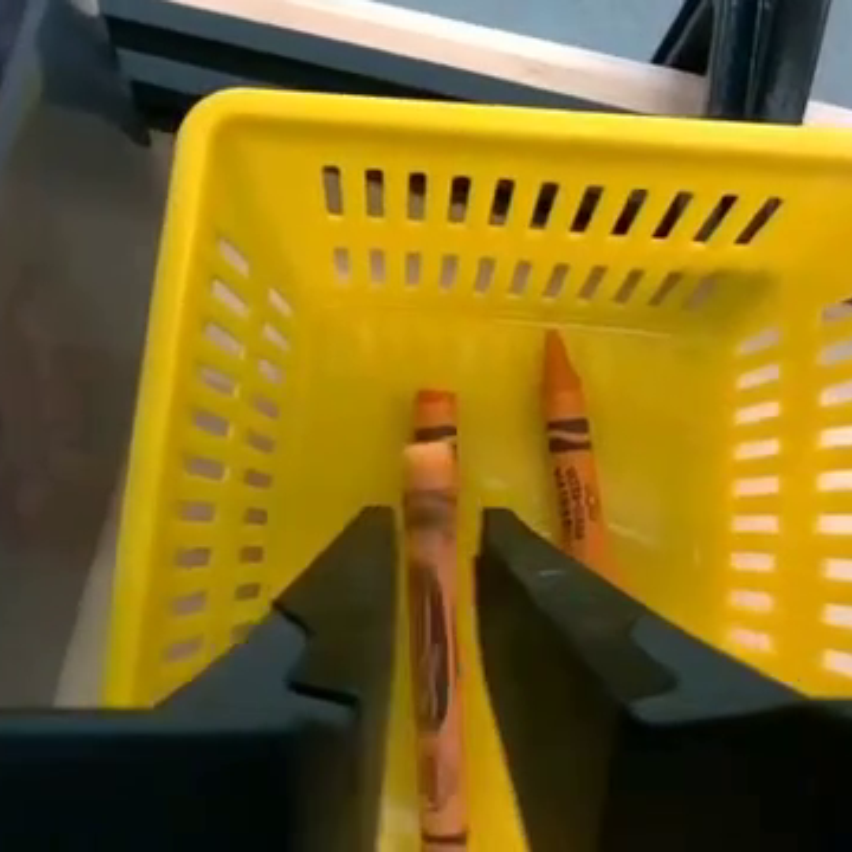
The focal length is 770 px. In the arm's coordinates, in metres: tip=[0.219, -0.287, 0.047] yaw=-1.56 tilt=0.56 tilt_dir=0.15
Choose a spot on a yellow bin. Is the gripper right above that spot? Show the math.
Yellow bin: pixel (808, 474)
Where the gripper would land: (450, 553)
Offset right in the picture ≈ 0.061 m
Offset up in the picture ≈ 0.013 m
Picture right, in the arm's axes = (cos(yaw), sin(yaw)) = (cos(-1.56), sin(-1.56)) = (0.011, -1.000)
Picture up, in the arm's axes = (-sin(yaw), cos(yaw)) = (1.000, 0.011)
Move = offset right × picture right + offset up × picture up = 0.061 × (0.011, -1.000) + 0.013 × (1.000, 0.011) = (0.014, -0.061) m
New position = tip + move = (0.219, -0.287) + (0.014, -0.061) = (0.233, -0.348) m
Distance to move = √(0.014² + (-0.061)²) = 0.063 m
Lined up (within 0.02 m)? 0.063 ≥ 0.02, so no
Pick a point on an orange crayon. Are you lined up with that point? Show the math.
Orange crayon: pixel (431, 512)
Where the gripper would land: (450, 553)
Offset right in the picture ≈ -0.003 m
Offset up in the picture ≈ 0.007 m
Picture right, in the arm's axes = (cos(yaw), sin(yaw)) = (cos(-1.56), sin(-1.56)) = (0.011, -1.000)
Picture up, in the arm's axes = (-sin(yaw), cos(yaw)) = (1.000, 0.011)
Move = offset right × picture right + offset up × picture up = -0.003 × (0.011, -1.000) + 0.007 × (1.000, 0.011) = (0.007, 0.003) m
New position = tip + move = (0.219, -0.287) + (0.007, 0.003) = (0.226, -0.284) m
Distance to move = √(0.007² + 0.003²) = 0.008 m
Lined up (within 0.02 m)? 0.008 < 0.02, so yes
